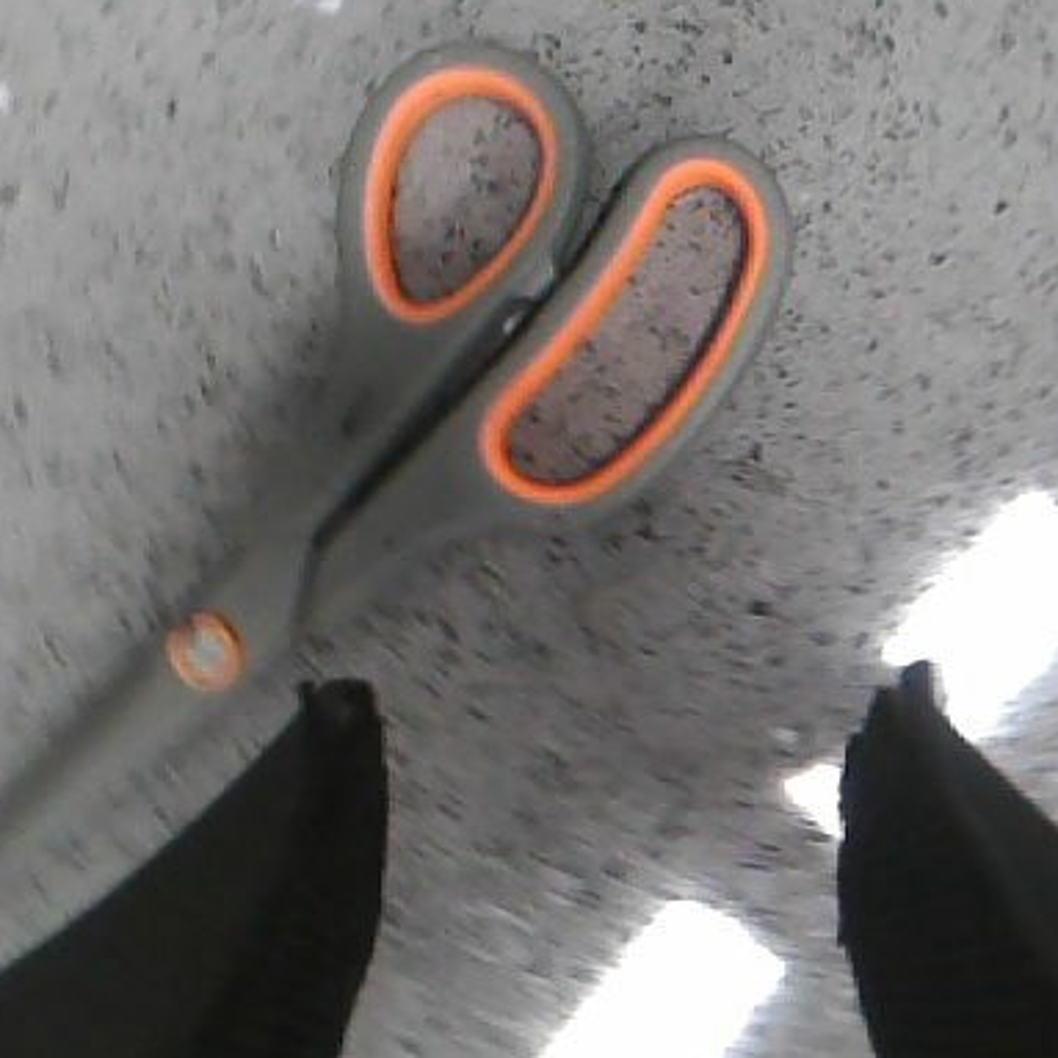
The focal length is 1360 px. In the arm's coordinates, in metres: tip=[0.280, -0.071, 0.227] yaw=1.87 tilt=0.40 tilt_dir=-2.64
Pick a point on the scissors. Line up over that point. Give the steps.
Scissors: at (404, 465)
Going straight down, the gripper lands at: (657, 613)
Offset right in the picture ≈ -0.043 m
Offset up in the picture ≈ 0.024 m
Picture right, in the arm's axes = (cos(yaw), sin(yaw)) = (cos(1.87), sin(1.87)) = (-0.295, 0.956)
Picture up, in the arm's axes = (-sin(yaw), cos(yaw)) = (-0.956, -0.295)
Move = offset right * picture right + offset up * picture up = -0.043 * (-0.295, 0.956) + 0.024 * (-0.956, -0.295) = (-0.010, -0.048) m
New position = tip + move = (0.280, -0.071) + (-0.010, -0.048) = (0.270, -0.119) m
Length of the move = sqrt((-0.010)^2 + (-0.048)^2) = 0.049 m
Lined up before moving (within 0.02 m)? 0.049 >= 0.02, so no
